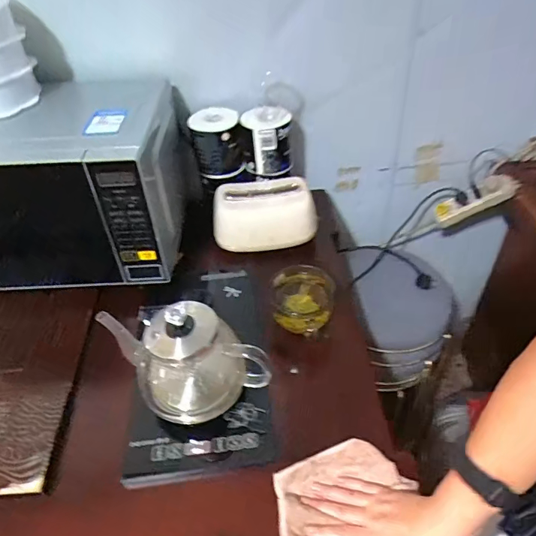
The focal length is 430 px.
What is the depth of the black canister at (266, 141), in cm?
80.9
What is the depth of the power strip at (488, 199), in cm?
87.6
